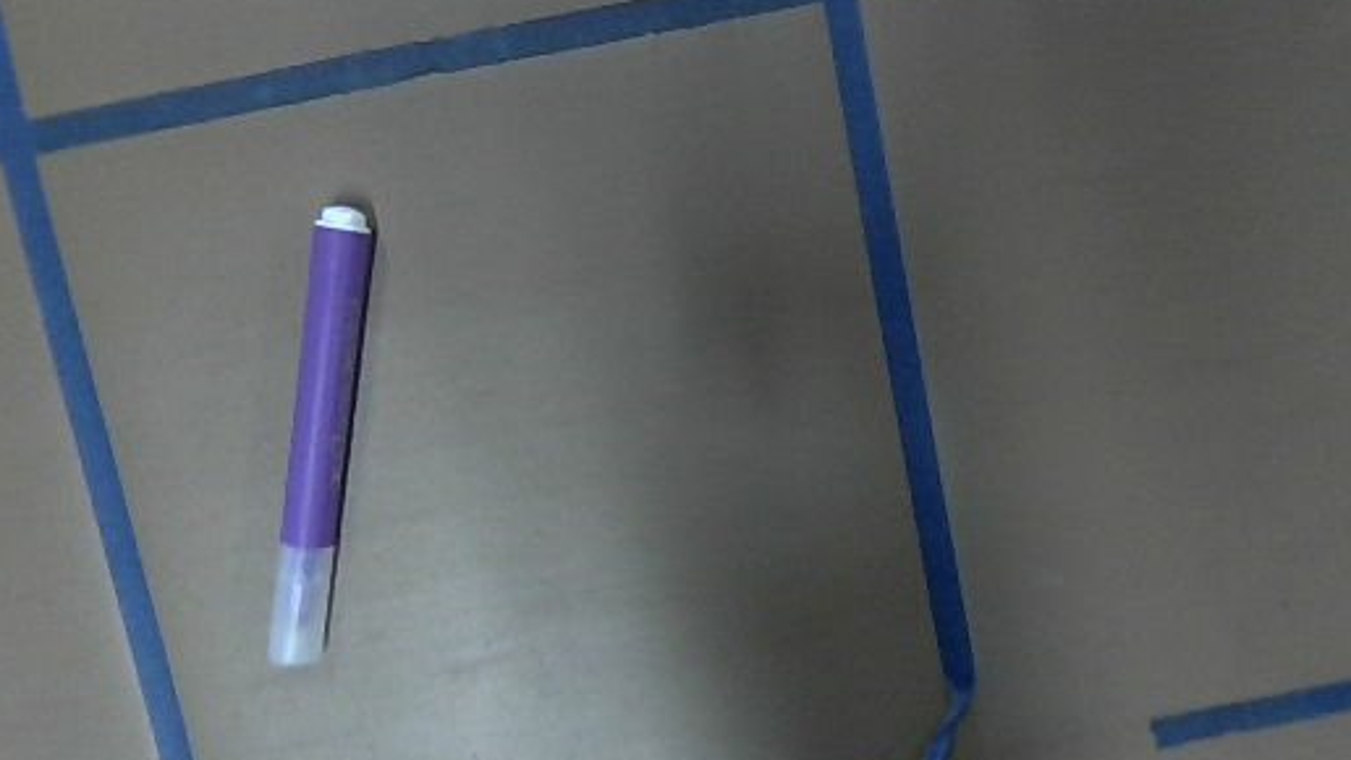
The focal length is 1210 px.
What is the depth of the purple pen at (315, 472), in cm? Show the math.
Physical size ~ 13.7 cm
Edges: (292, 663), (347, 208)
Size in pixels = sqrt((347 - 292)**2 + (663 - 208)**2) = 458 px
Depth = focal length * physical size / size in pixels = 1210 * 13.7 / 458 = 36.2 cm
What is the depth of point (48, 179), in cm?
34.9
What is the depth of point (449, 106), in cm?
34.9
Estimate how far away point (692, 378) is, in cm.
36.1
